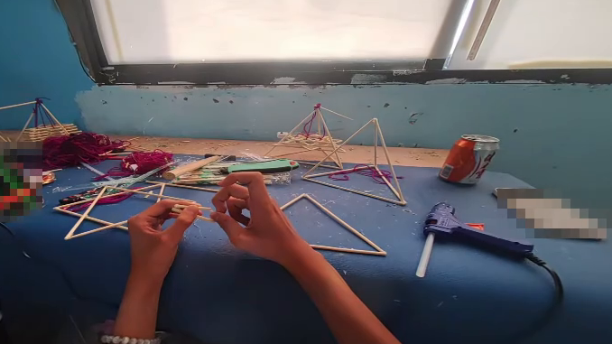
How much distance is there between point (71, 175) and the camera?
0.514 metres

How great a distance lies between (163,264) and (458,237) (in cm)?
37.3

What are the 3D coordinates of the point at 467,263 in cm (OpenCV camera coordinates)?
(18.3, 14.4, 39.3)

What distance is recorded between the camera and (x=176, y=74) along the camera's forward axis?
0.803 meters

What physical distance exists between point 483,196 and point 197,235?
50.8 cm

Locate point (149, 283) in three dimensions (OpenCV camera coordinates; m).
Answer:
(-0.169, 0.162, 0.277)

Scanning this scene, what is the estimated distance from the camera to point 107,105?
84.7cm

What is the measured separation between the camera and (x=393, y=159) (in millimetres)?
783

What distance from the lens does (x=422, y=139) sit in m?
0.949

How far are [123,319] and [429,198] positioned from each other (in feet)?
1.706

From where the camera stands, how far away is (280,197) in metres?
0.508

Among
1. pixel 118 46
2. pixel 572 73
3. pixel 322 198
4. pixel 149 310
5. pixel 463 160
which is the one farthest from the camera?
pixel 572 73

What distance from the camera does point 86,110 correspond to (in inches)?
33.17

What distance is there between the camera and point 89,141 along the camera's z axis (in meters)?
0.626

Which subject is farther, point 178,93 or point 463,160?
point 178,93

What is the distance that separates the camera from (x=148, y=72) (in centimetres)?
80.0

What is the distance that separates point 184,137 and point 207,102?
0.182 meters

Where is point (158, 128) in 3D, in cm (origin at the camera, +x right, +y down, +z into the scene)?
(-49.9, -19.7, 89.1)

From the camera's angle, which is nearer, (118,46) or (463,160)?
(463,160)

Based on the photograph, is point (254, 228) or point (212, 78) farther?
point (212, 78)

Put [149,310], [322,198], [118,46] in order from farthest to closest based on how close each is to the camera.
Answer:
[118,46], [322,198], [149,310]

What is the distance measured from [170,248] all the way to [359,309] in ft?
0.689

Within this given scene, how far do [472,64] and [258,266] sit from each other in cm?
81.5
